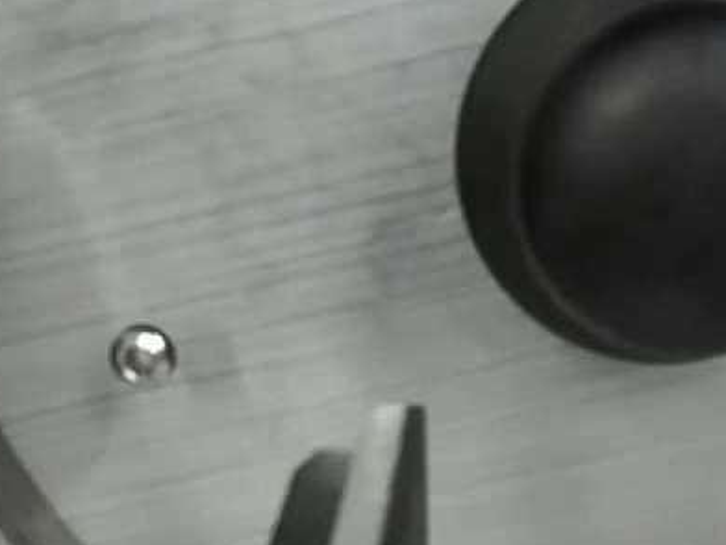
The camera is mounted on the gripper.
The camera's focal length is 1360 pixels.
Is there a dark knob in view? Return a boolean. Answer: True
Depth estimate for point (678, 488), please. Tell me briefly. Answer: I'd estimate 22.9 cm.
